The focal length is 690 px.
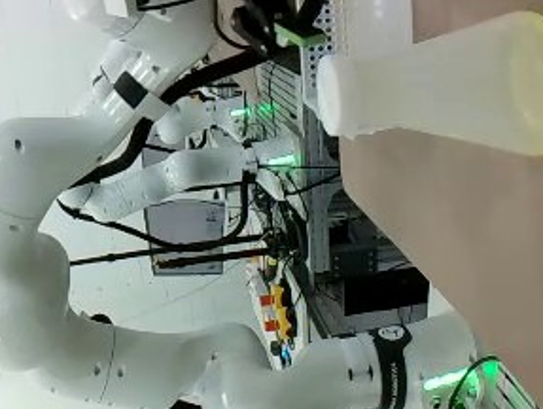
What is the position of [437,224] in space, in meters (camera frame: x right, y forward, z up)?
(0.177, 0.713, -0.018)

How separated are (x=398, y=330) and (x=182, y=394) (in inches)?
12.09

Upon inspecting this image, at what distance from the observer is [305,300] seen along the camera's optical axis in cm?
209.1

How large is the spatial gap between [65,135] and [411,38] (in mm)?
376

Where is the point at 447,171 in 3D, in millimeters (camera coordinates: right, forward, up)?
(177, 672, 35)

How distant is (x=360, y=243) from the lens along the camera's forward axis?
7.197 feet

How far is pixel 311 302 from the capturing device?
2.091 meters

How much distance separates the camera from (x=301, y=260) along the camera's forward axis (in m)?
2.117

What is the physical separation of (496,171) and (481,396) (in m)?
0.444

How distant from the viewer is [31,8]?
3833 millimetres

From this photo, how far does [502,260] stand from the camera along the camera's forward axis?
57.9cm

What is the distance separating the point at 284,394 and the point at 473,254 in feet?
1.140

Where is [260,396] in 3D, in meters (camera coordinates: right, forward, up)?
(-0.011, 0.846, -0.243)

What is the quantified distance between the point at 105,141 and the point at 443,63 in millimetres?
378

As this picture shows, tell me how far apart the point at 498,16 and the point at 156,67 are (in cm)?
35.3

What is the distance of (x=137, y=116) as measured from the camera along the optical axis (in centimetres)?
72.5

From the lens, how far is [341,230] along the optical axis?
221.7 centimetres

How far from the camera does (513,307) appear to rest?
560 mm
